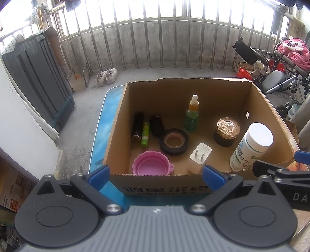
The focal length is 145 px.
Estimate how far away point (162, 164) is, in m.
0.286
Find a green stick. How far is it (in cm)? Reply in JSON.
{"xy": [145, 134], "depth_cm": 33.0}
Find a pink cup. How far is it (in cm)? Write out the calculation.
Position in the image: (152, 163)
Endpoints: (133, 162), (169, 162)
Apparent span = 169 - 133 = 36 px
Real span ≈ 7.1 cm
Distance = focal length × real span / apparent span = 145 × 7.1 / 36 = 28.6 cm
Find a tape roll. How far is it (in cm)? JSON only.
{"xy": [174, 142], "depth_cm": 32.4}
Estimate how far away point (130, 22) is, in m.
1.142
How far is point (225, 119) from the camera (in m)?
0.305
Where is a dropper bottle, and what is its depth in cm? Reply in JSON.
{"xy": [192, 115], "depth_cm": 30.6}
